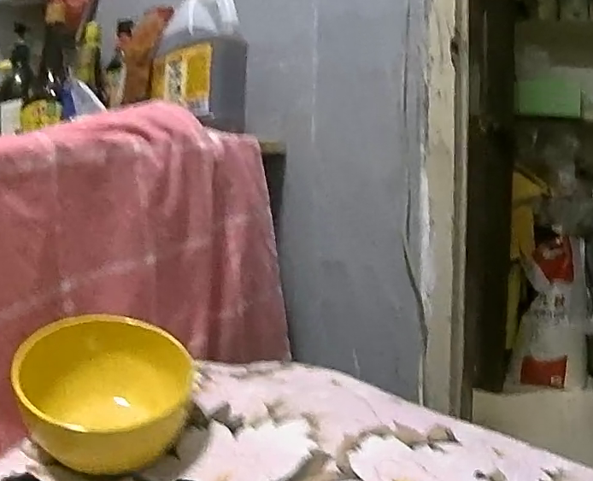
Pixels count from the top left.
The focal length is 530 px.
Q1. Which sits further from the lens, the point at <577, 106> or the point at <32, 323>?
A. the point at <577, 106> B. the point at <32, 323>
A1. A.

Q2. Can you tell me which is farther away, the point at <519, 320> or the point at <79, 313>?
A. the point at <519, 320> B. the point at <79, 313>
A2. A.

Q3. Which object lies further away from the lens, the point at <284, 143> or the point at <500, 459>?
A. the point at <284, 143> B. the point at <500, 459>
A3. A.

Q4. I want to know how far the point at <577, 106> is from the point at <519, 320>.
A. 1.508 meters B. 0.769 meters
A4. B.

Q5. How far are the point at <79, 313> and the point at <343, 101> from each other?
A. 0.464 meters B. 0.914 meters
A5. A.

